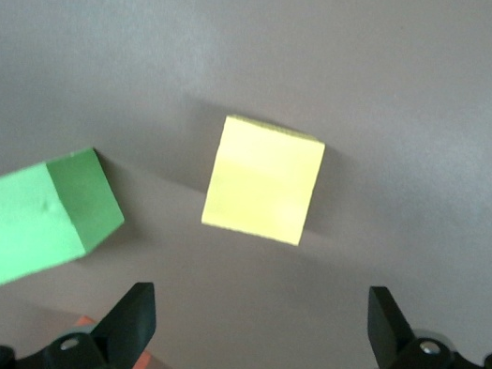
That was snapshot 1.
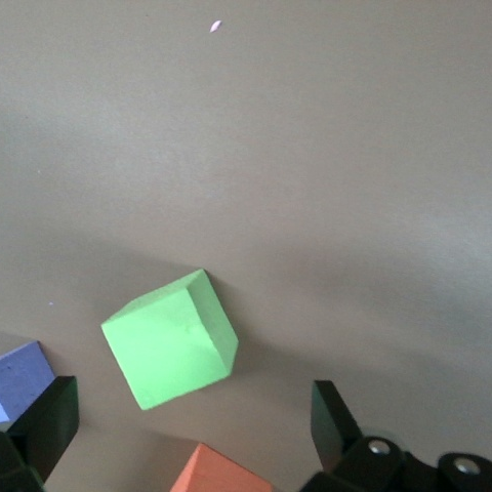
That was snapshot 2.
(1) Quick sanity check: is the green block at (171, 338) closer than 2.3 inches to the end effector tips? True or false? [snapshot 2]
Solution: false
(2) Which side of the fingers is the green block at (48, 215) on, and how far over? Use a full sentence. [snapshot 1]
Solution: The lateral move that lines the hand up with the green block at (48, 215) is 5.1 inches to the left.
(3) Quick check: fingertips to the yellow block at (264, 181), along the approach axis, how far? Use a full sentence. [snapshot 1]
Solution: The remaining forward travel before the fingers are even with the yellow block at (264, 181) is 2.1 inches.
